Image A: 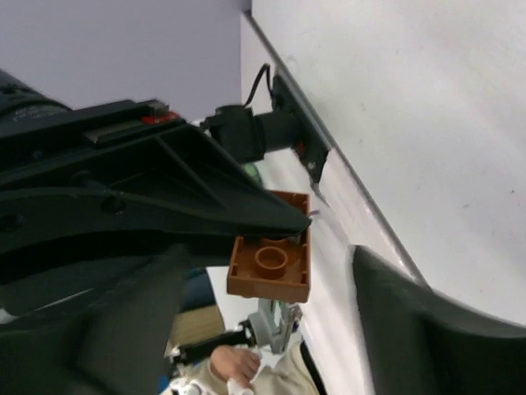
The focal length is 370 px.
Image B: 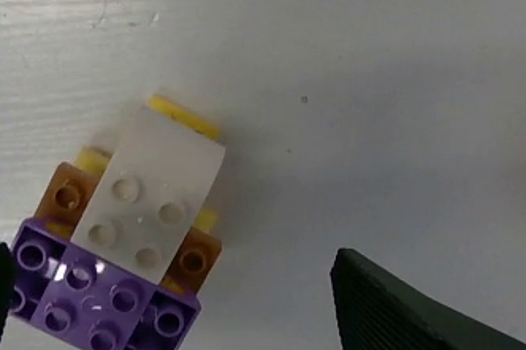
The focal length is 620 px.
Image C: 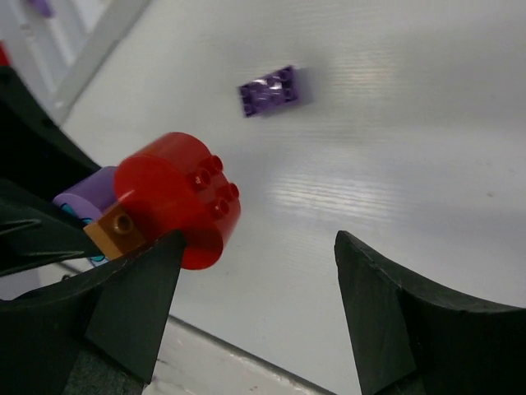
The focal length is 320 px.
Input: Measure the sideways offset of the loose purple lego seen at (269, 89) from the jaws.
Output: right: 0.3 cm
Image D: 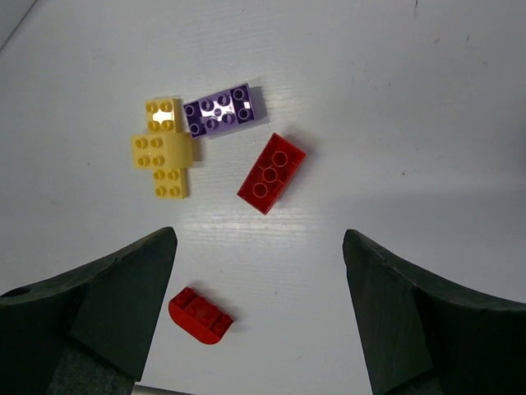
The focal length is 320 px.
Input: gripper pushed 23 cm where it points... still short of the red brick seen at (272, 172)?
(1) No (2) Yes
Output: 1
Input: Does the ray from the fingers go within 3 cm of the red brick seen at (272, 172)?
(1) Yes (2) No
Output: 2
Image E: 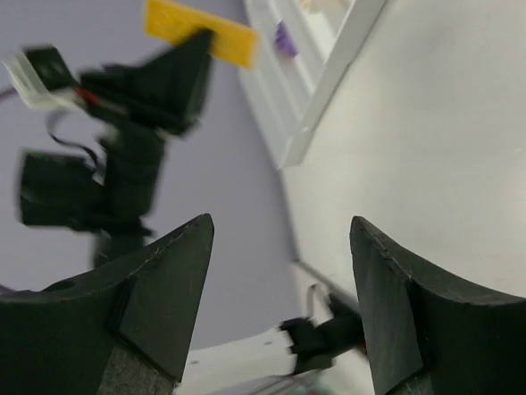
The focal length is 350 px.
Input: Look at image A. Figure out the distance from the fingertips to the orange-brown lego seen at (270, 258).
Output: 0.6 cm
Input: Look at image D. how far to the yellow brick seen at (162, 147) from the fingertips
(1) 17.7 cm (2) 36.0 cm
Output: 1
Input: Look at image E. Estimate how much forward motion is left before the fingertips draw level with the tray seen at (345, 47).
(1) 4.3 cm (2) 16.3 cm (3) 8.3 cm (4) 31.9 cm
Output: 4
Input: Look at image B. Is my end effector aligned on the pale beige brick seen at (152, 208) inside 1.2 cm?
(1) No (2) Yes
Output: 1
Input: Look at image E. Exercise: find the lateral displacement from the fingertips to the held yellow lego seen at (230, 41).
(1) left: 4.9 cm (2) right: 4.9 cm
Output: 1
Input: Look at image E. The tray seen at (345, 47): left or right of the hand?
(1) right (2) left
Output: 1
